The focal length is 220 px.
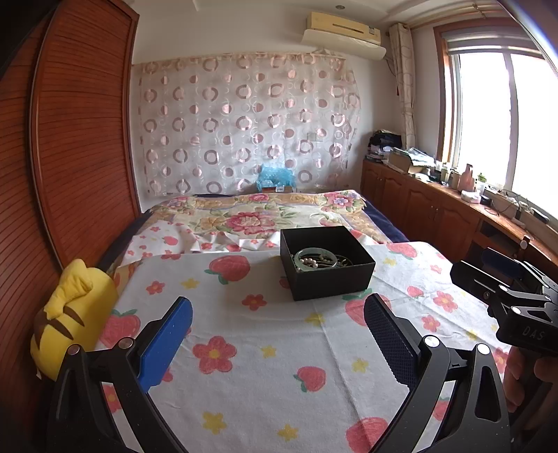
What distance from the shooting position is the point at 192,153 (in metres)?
1.891

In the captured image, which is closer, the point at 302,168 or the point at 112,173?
the point at 112,173

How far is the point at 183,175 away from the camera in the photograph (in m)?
1.979

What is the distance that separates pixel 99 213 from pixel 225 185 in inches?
57.34

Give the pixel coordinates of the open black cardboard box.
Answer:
(327, 262)

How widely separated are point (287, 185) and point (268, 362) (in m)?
1.958

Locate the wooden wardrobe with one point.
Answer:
(80,139)

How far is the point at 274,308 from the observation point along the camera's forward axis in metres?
0.300

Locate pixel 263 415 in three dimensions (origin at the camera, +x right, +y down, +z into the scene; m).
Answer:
(-0.016, 0.182, 0.162)

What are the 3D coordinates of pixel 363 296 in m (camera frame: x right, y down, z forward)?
(0.137, 0.096, 0.318)

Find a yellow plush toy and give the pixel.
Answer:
[71,315]

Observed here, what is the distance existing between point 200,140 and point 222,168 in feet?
1.219

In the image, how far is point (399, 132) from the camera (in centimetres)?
189.2

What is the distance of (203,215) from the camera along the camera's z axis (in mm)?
1244

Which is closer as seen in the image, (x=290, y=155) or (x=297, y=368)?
(x=297, y=368)

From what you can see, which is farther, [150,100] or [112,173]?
[150,100]

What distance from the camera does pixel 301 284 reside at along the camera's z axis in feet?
0.971

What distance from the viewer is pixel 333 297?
1.049ft

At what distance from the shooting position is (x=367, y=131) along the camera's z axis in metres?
2.016

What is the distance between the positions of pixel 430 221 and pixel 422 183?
30.5 centimetres
